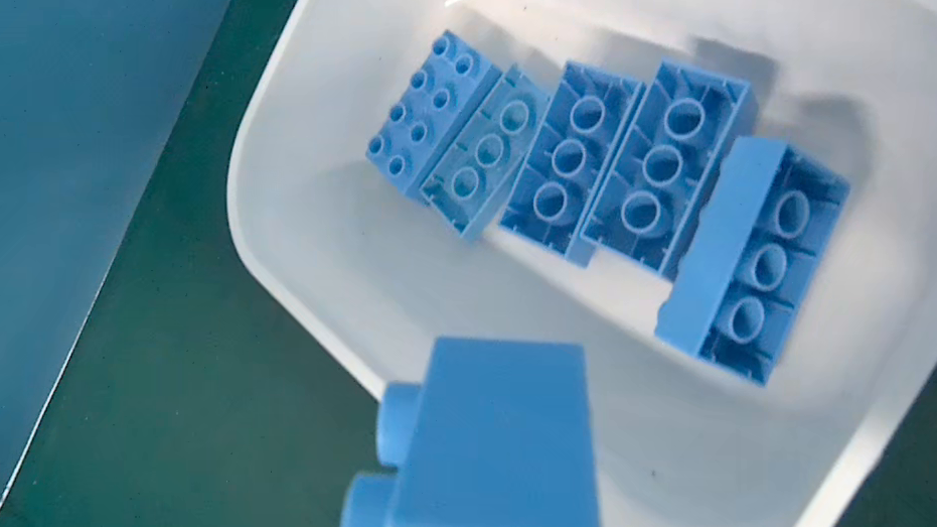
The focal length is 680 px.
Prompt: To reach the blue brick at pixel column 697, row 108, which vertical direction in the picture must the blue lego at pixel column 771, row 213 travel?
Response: up

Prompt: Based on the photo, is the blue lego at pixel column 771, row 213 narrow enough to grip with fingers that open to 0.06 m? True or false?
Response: true

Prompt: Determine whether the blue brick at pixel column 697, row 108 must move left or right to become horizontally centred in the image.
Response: left

